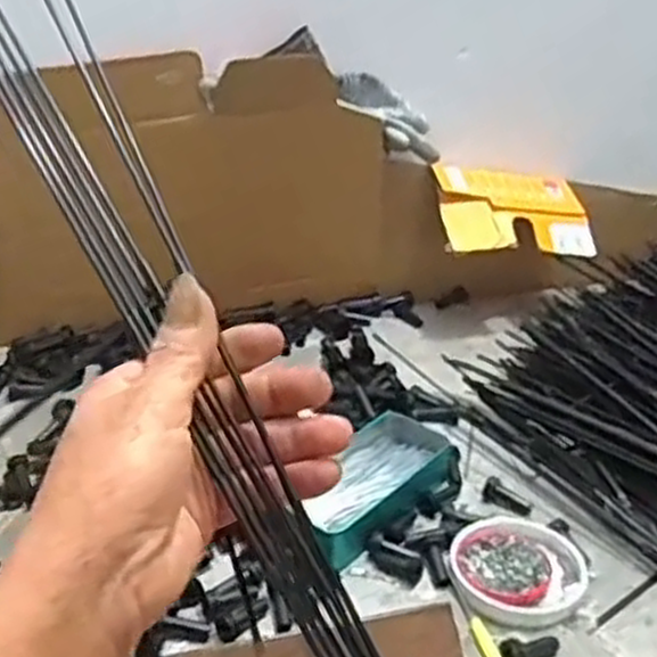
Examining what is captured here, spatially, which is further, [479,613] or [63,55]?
[63,55]

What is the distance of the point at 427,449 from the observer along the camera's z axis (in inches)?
28.68

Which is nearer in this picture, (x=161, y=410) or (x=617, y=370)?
(x=161, y=410)

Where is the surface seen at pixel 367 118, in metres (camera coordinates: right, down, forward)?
(0.038, -0.206, 0.873)

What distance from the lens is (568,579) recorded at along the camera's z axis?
62.9 centimetres

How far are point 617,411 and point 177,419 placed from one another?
52.7cm

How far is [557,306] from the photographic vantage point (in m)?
0.848

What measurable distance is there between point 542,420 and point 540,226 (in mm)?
262

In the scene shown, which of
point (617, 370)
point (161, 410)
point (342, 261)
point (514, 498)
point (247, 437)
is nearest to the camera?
point (161, 410)

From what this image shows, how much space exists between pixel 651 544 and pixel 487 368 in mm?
223

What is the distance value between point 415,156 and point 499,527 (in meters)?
0.412

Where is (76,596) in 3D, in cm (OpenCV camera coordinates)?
(-7.7, 8.2, 26.8)

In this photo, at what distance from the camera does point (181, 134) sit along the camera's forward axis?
100.6 cm

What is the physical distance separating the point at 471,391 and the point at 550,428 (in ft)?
0.258

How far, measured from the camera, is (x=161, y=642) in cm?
55.6

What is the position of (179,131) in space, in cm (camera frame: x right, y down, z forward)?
(-17.0, -22.4, 100.1)

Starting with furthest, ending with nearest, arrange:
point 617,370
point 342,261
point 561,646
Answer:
point 342,261, point 617,370, point 561,646

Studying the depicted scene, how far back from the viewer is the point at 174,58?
803 mm

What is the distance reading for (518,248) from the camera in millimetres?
932

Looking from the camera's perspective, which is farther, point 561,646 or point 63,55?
point 63,55

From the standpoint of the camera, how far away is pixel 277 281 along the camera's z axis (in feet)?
3.714

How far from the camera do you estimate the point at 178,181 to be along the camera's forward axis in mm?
1053

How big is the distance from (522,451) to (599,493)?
73 mm
